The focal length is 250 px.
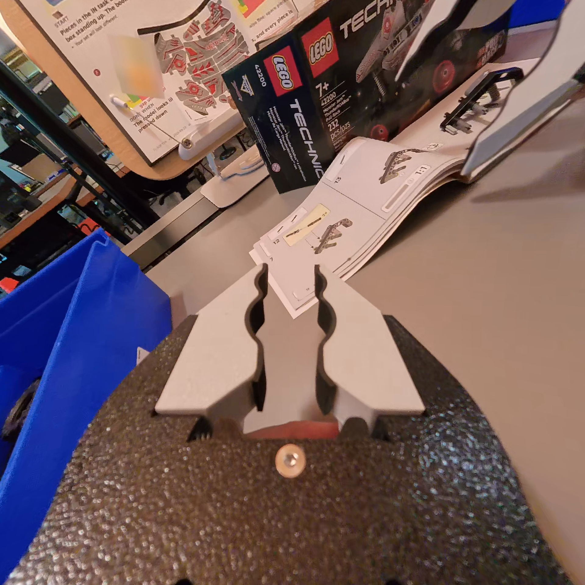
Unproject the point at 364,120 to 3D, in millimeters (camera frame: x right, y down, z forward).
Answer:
(81, -192, 274)

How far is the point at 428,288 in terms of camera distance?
171mm

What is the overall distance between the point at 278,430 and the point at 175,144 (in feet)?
1.090

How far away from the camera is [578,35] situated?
119 millimetres

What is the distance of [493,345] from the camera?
0.446 feet

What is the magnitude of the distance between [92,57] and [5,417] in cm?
39.4

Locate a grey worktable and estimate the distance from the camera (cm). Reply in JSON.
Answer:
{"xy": [474, 300], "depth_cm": 15.3}

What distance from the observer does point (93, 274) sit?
0.635 ft

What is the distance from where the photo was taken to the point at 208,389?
68 millimetres

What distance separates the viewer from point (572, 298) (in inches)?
5.22

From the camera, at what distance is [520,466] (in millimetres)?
106

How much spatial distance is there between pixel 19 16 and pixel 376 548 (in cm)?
48.8

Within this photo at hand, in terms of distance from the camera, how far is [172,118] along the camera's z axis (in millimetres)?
293

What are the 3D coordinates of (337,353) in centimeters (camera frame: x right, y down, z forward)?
(1.4, 2.0, 7.9)

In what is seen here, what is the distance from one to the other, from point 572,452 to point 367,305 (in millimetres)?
106

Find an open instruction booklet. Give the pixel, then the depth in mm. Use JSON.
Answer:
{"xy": [357, 202], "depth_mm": 234}

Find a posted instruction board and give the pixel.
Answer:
(132, 63)

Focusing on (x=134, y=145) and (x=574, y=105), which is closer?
(x=574, y=105)

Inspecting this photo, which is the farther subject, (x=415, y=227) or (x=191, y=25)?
(x=191, y=25)

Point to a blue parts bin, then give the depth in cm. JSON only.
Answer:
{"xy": [79, 316], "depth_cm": 15.6}

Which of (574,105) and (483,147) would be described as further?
(574,105)
